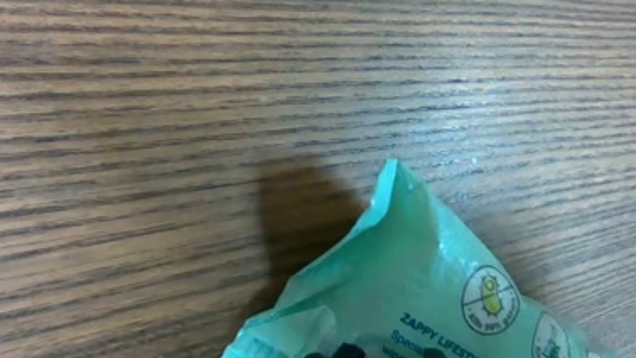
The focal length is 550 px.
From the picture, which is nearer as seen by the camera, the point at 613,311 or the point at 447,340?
the point at 447,340

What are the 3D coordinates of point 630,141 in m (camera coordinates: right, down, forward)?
(0.095, -0.012, 0.157)

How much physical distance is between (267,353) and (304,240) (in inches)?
1.00

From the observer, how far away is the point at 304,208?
0.351 ft

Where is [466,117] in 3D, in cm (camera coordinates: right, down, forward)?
(3.5, -1.4, 12.6)

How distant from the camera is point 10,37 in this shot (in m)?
0.085

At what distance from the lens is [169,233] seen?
0.096 meters

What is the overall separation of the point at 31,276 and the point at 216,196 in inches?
1.20

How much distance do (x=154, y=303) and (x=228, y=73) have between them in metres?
0.041

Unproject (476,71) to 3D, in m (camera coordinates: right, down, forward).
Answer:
(0.038, -0.025, 0.127)

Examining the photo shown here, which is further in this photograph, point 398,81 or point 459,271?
point 398,81

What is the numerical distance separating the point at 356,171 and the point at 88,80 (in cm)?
5.1

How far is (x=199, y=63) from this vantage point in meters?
0.097

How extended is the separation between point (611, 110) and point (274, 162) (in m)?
0.107

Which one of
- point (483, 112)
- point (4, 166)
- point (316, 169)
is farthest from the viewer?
point (483, 112)

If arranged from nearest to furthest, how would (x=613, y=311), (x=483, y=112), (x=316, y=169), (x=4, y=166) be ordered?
(x=4, y=166) < (x=316, y=169) < (x=483, y=112) < (x=613, y=311)

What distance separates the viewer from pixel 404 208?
97mm

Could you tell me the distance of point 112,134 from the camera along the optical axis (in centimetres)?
9.1

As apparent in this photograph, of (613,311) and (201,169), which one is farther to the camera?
(613,311)

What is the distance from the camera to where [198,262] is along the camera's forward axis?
3.86 inches

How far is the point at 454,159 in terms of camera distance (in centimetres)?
12.5

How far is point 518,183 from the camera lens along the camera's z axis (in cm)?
13.5
